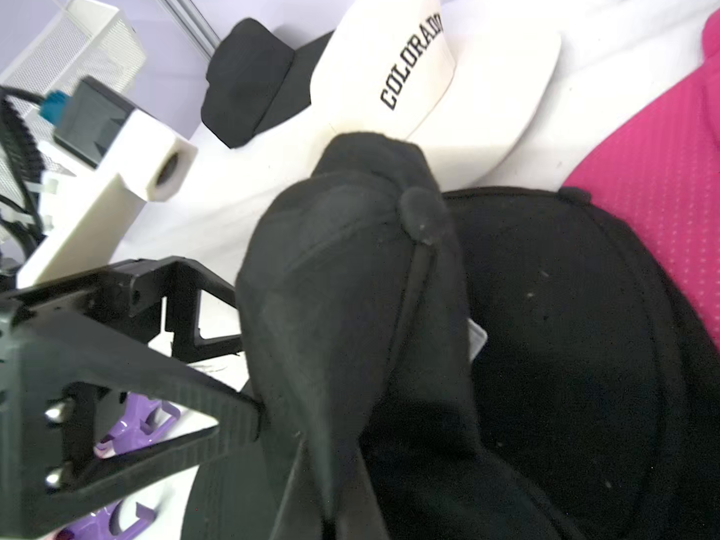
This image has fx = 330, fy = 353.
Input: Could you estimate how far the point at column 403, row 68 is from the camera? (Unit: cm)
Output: 26.7
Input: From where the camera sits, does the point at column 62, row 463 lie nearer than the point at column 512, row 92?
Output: yes
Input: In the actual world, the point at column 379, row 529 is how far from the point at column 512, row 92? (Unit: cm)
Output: 26.8
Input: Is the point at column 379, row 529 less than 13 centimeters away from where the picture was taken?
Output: yes
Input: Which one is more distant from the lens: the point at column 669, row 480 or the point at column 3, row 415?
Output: point at column 669, row 480
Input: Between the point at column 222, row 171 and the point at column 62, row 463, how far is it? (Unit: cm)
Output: 41.9
